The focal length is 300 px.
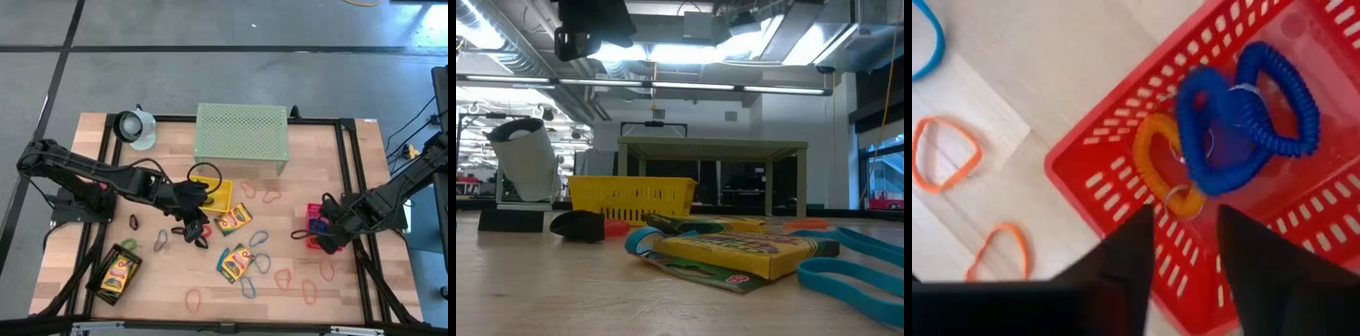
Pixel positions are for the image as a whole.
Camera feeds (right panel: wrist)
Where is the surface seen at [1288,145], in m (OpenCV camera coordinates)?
(0.074, -0.011, 0.141)

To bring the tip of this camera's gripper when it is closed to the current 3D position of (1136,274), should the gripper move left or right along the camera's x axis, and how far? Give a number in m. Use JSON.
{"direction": "left", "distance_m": 0.019}

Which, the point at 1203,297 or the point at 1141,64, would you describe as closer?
the point at 1141,64

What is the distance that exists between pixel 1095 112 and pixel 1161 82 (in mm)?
33

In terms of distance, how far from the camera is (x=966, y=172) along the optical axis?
228mm

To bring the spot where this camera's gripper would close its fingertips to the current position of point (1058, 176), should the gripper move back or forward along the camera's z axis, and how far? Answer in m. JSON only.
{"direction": "forward", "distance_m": 0.031}

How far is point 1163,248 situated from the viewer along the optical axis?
162mm

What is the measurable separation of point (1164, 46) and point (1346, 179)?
114 mm

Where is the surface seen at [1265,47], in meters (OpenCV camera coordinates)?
(0.062, -0.057, 0.140)

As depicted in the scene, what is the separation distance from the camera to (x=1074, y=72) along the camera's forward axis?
18.5 cm

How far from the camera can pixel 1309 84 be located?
0.15 metres

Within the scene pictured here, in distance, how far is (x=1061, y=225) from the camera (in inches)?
8.53

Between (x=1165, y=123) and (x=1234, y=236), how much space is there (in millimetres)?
87

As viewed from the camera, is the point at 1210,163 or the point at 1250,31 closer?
the point at 1250,31

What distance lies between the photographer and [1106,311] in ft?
0.14

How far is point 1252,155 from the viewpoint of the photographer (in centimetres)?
15.4

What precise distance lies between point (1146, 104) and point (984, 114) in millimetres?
124

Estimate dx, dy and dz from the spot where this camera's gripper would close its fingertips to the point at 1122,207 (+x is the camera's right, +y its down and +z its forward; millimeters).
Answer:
(-26, 3, 50)

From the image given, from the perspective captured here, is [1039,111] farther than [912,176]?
No

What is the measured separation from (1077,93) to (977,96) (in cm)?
7.3

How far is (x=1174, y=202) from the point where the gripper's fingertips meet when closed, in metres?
0.07

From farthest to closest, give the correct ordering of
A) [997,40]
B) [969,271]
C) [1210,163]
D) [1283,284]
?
[969,271], [997,40], [1210,163], [1283,284]

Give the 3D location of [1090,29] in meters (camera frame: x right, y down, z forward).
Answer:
(-0.026, -0.080, 0.176)

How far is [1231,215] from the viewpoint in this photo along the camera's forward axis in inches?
3.65

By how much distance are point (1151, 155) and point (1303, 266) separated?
12.3cm

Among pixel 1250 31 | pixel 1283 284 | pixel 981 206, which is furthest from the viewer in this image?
pixel 981 206

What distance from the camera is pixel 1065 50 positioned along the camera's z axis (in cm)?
18.3
